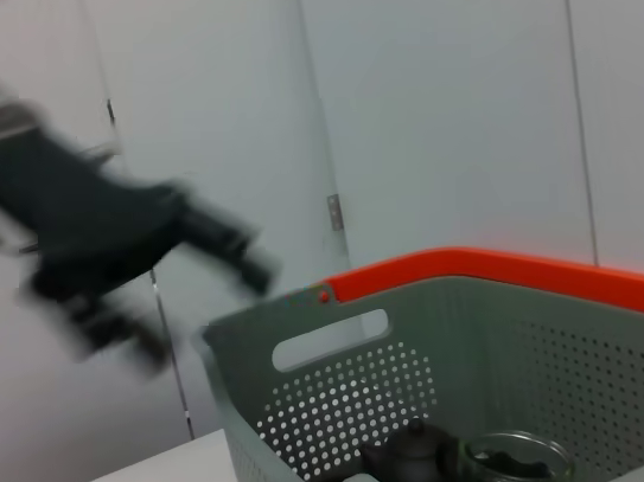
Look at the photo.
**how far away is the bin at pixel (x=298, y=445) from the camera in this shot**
59.5 cm

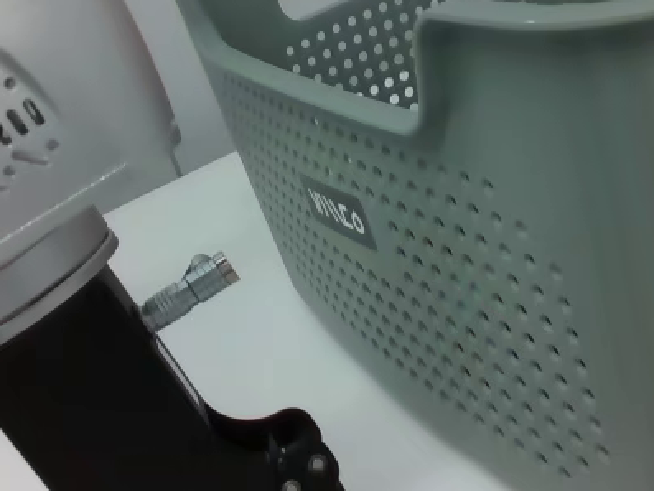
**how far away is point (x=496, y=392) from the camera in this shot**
32.6 cm

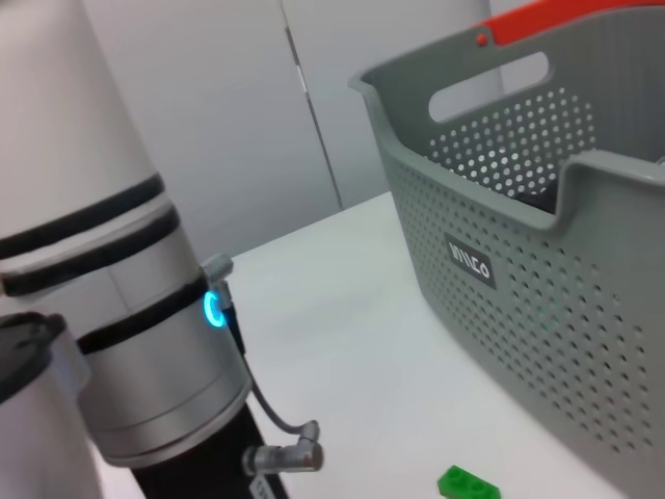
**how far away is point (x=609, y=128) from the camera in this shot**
55.0 cm

